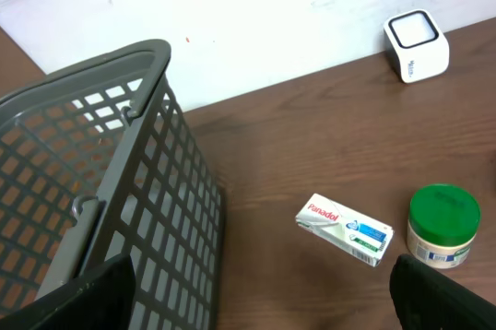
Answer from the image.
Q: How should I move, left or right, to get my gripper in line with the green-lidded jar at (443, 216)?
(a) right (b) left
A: (a) right
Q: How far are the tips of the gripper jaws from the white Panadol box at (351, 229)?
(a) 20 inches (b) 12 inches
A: (b) 12 inches
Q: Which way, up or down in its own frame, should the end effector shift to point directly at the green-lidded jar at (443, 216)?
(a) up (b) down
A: (b) down
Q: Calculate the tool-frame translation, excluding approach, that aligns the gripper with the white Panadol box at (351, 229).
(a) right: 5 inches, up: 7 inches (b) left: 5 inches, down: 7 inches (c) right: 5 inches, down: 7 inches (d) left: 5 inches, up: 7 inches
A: (c) right: 5 inches, down: 7 inches
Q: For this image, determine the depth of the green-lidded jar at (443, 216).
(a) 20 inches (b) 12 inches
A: (b) 12 inches
